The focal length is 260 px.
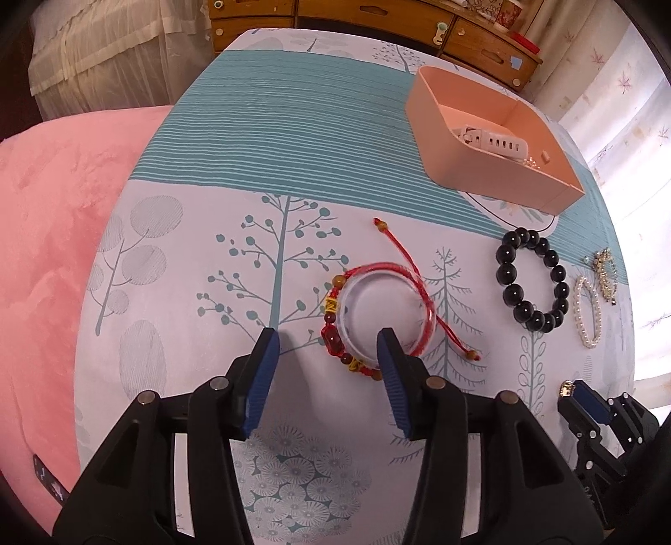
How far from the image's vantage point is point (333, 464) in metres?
0.106

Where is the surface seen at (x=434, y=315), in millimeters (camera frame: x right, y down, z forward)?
(61, 30, 139)

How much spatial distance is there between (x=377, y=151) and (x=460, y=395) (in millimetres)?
172

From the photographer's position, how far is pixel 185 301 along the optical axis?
0.127m

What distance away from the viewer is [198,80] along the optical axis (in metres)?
0.201

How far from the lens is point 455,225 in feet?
0.546

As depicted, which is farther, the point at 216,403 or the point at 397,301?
the point at 397,301

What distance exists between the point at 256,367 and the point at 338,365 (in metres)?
0.053

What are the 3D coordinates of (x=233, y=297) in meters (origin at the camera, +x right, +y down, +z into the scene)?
(-0.051, 0.018, 0.132)

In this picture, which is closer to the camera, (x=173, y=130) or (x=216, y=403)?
(x=216, y=403)

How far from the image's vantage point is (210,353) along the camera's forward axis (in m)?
0.119

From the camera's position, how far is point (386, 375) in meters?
0.098

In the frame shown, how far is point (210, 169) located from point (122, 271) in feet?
0.303

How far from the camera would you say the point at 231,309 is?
12.9 cm

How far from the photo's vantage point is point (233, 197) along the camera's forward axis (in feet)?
0.502

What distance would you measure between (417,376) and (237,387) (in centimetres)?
6.1

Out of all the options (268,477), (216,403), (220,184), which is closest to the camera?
(216,403)

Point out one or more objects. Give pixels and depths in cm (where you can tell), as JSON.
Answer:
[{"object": "white watch strap", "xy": [495, 144], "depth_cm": 13.5}, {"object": "pink bed", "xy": [50, 252]}, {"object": "pink box", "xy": [436, 138], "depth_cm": 15.8}, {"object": "red cord bracelet", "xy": [378, 264]}]
